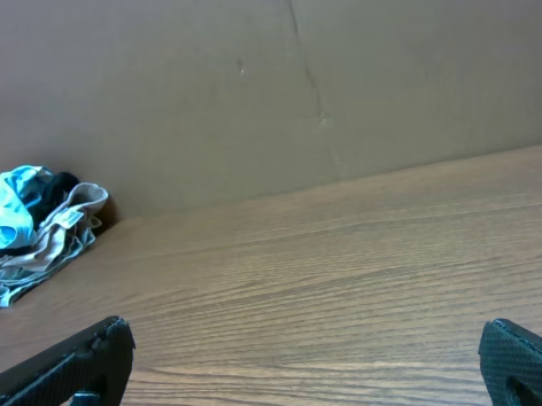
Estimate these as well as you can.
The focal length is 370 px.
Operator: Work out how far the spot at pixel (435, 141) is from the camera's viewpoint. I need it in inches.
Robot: 22.1 inches
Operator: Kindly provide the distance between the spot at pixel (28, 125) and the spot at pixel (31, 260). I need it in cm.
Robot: 27.2 centimetres
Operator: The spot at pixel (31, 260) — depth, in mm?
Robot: 640 millimetres
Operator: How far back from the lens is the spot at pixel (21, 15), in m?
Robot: 0.626 metres
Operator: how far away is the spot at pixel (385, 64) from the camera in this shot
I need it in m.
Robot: 0.522 metres
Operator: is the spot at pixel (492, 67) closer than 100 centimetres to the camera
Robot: Yes
